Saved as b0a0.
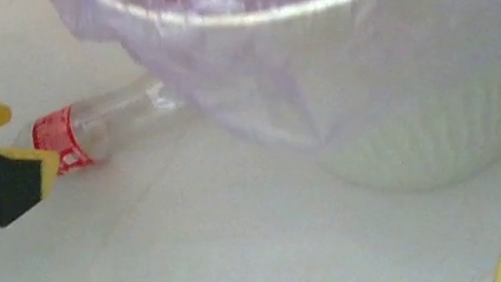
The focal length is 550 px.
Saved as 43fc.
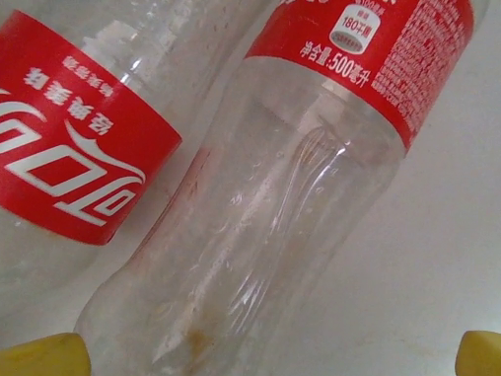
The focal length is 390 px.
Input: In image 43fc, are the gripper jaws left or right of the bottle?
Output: left
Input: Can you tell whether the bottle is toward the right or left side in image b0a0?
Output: left
